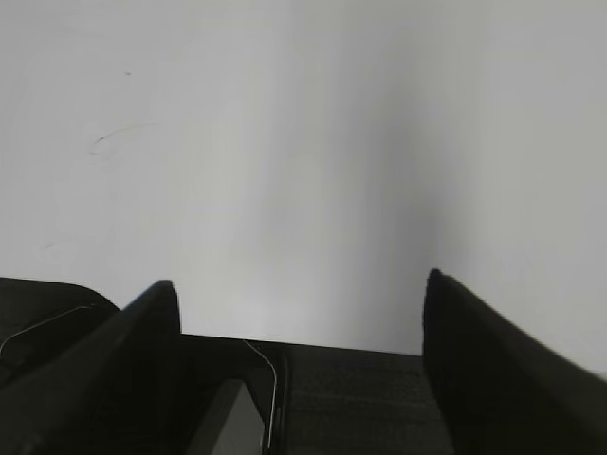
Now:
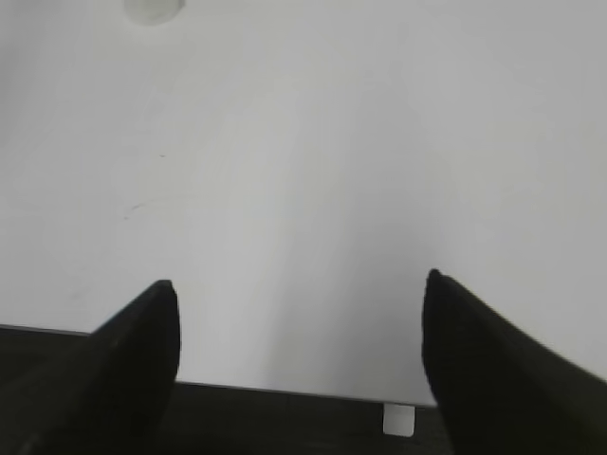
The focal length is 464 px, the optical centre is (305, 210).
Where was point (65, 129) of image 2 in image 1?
[6, 26]
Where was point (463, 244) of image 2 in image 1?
[490, 180]
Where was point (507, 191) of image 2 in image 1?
[553, 112]
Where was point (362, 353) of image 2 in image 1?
[368, 303]
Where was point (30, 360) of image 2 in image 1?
[19, 312]
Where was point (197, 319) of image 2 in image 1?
[191, 268]
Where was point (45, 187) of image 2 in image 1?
out of view
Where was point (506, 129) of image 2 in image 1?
[566, 23]
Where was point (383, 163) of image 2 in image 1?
[405, 73]
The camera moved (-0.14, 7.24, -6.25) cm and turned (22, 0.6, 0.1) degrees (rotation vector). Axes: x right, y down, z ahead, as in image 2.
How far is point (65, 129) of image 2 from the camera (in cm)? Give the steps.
Match in image 1: (6, 26)
Lens distortion: small
With the camera's turn undone = (6, 26) rotated by (-22, -0.6, -0.1) degrees = (20, 213)
Disparity in y = 213 − 129 = 84 px
Pixels from centre = 213 − 210 = 3 px
Depth = (focal length × move down − pixels from centre × move ahead) ÷ disparity = (464 × 7.24 − 3 × (-6.25)) ÷ 84 = (3359.36 − (-18.75)) ÷ 84 = 3378.11 ÷ 84 = 40.2 cm
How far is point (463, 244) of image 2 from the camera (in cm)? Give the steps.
Match in image 1: (490, 180)
Lens distortion: small
With the camera's turn undone = (490, 180) rotated by (-22, -0.6, -0.1) degrees = (494, 363)
Disparity in y = 363 − 244 = 119 px
Pixels from centre = 363 − 210 = 153 px
Depth = (focal length × move down − pixels from centre × move ahead) ÷ disparity = (464 × 7.24 − 153 × (-6.25)) ÷ 119 = (3359.36 − (-956.25)) ÷ 119 = 4315.61 ÷ 119 = 36.3 cm
